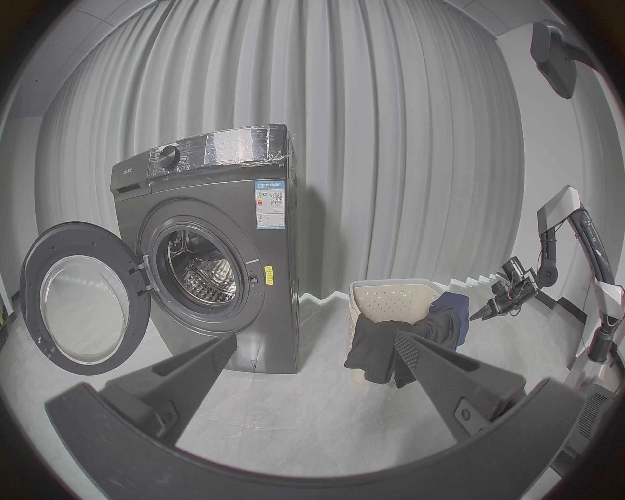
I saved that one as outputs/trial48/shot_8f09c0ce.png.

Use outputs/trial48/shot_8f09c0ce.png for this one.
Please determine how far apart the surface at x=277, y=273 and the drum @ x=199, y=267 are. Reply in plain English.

That's roughly 0.561 metres.

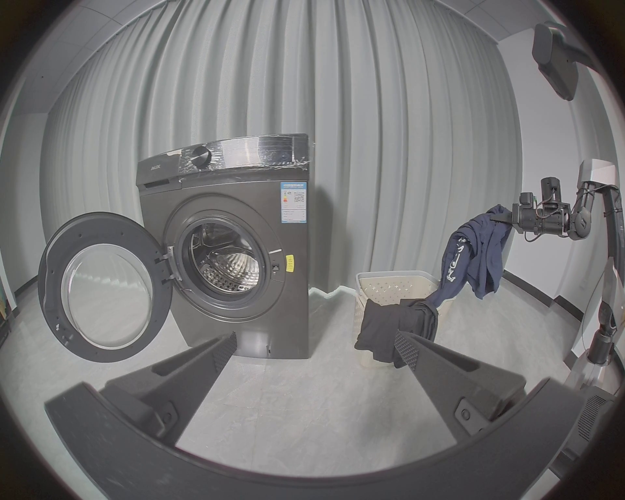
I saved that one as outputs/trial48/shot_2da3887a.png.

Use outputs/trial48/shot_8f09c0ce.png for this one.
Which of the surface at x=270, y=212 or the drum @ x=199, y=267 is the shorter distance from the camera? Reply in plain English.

That's the surface at x=270, y=212.

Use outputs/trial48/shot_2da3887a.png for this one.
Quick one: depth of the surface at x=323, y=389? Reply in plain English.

About 0.543 metres from the camera.

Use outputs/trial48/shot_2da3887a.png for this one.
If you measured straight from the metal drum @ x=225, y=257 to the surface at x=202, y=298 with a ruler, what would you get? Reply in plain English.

They're about 0.305 metres apart.

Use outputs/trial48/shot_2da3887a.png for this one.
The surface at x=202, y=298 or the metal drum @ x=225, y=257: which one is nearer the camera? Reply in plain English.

The surface at x=202, y=298, I think.

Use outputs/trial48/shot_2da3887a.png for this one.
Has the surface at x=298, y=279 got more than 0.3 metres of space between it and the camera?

Yes

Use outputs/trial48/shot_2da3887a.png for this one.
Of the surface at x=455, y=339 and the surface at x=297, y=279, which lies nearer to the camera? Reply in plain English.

It looks like the surface at x=297, y=279 is nearer.

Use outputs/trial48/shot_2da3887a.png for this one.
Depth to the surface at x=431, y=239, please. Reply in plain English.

It's roughly 1.093 metres from the lens.

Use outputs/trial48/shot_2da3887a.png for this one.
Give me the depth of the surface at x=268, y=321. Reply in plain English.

Around 0.577 metres.

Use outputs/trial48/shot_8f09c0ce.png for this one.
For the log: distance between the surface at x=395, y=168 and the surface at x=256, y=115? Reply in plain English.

approx 0.801 metres

